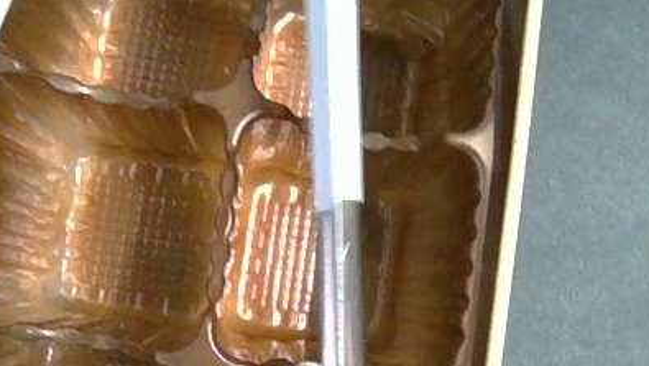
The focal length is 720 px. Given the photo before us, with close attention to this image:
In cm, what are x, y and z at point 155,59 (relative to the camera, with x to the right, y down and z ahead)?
(-3.7, -2.7, 16.4)

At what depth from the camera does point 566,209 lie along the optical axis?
174 millimetres

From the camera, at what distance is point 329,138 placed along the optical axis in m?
0.098

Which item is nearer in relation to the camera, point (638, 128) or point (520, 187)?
point (520, 187)

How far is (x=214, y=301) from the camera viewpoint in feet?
0.515

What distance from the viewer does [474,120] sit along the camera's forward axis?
12.5 centimetres

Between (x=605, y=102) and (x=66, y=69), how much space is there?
0.416ft

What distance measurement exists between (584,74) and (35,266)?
0.446 feet

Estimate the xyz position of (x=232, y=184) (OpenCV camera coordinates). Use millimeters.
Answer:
(-20, 1, 160)

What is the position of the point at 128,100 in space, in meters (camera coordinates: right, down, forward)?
(-0.041, -0.017, 0.156)

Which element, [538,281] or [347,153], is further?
[538,281]

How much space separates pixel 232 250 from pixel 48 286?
40mm

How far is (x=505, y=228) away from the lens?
0.382ft

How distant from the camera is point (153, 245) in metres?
0.159

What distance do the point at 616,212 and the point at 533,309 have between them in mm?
32

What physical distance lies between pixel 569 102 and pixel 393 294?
0.237 ft

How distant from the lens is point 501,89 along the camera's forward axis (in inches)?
4.82

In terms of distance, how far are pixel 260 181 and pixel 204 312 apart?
32 mm

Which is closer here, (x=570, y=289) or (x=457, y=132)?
(x=457, y=132)

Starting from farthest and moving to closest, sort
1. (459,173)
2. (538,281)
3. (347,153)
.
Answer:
(538,281) → (459,173) → (347,153)

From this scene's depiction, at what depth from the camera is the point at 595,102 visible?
0.586 ft

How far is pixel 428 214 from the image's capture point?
0.134 meters

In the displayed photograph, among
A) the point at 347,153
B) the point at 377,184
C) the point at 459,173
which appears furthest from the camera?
the point at 377,184
